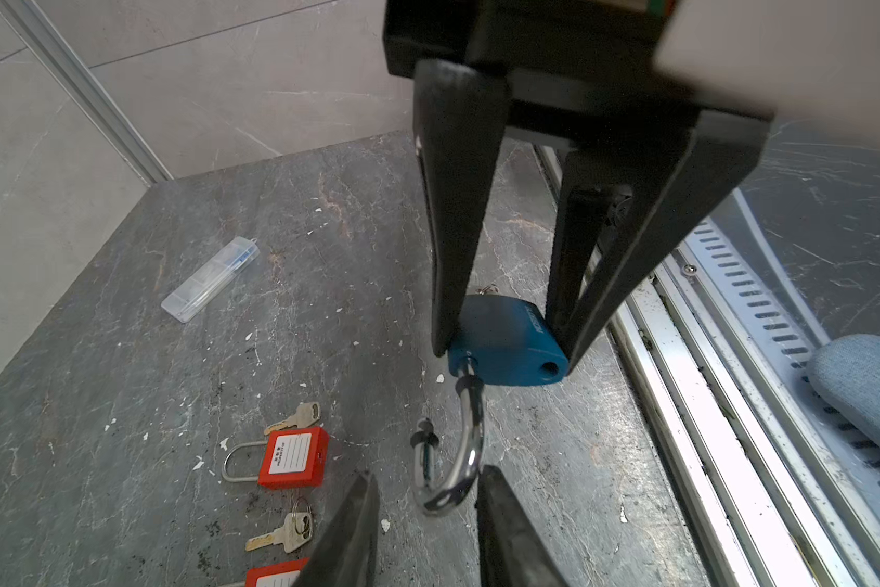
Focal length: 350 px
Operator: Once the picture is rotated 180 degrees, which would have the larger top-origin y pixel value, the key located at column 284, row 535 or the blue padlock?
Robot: the blue padlock
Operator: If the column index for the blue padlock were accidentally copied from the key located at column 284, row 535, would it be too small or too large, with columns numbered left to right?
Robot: too small
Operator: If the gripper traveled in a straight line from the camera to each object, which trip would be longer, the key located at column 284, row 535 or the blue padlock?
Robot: the key
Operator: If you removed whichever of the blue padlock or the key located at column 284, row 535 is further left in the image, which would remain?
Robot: the blue padlock
